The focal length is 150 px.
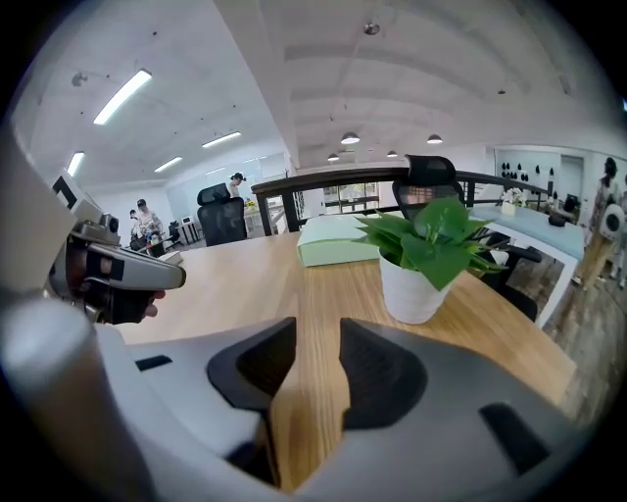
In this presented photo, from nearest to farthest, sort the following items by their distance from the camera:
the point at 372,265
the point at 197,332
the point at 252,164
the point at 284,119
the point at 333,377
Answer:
the point at 333,377 < the point at 197,332 < the point at 372,265 < the point at 284,119 < the point at 252,164

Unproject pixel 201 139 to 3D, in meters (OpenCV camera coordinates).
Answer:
(-3.948, -3.619, 3.479)

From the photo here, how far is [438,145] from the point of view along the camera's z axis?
12.969 ft

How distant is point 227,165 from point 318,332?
603.3cm

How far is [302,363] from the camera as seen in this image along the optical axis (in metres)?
0.15

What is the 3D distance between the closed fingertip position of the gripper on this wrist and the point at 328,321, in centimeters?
11.8

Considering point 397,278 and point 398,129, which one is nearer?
point 397,278

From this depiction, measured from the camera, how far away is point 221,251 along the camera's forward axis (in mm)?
595

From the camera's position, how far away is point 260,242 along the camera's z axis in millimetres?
626

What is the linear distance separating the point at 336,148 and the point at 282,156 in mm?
2889

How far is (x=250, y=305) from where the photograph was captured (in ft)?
0.84

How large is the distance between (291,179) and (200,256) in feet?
1.90

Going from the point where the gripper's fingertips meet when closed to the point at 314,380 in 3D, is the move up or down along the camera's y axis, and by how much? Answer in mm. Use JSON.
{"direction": "down", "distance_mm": 93}

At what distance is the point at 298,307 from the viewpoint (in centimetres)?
24.2

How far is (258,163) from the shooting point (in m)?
4.48

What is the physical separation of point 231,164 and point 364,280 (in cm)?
593.1

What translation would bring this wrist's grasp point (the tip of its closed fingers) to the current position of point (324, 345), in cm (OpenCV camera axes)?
(1.5, 7.5, 6.3)

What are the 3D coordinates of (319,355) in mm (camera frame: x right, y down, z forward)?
(1, 133, 157)

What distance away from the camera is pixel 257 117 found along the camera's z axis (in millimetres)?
3460

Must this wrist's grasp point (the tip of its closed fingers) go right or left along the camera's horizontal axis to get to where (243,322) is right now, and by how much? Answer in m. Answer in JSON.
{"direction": "left", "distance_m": 0.121}

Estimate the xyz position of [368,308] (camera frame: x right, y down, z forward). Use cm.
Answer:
(8.0, 9.7, 21.8)

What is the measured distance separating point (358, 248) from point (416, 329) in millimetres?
219

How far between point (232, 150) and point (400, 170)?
562.5 centimetres

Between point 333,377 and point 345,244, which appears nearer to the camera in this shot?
point 333,377

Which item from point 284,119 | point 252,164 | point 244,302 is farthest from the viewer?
point 252,164

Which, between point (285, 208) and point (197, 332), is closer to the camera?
point (197, 332)

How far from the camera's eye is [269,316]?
22.8cm
